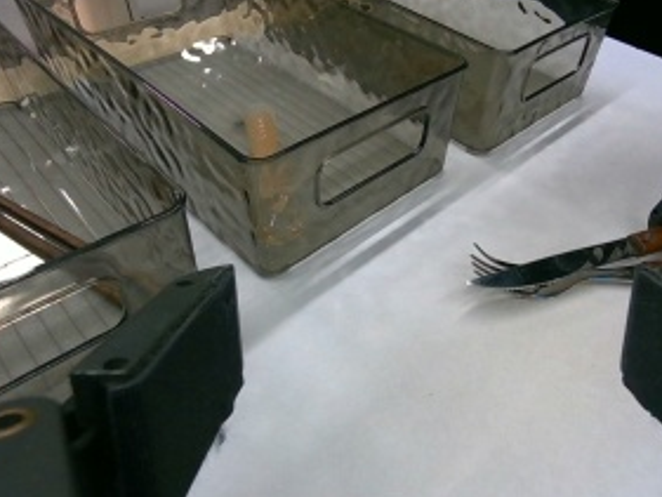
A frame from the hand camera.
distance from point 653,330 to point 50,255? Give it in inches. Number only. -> 11.0
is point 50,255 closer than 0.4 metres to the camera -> yep
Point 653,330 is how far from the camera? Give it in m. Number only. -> 0.078
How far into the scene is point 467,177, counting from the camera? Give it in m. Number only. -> 0.337
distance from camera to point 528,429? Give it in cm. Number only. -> 21.2
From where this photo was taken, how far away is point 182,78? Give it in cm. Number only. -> 41.9
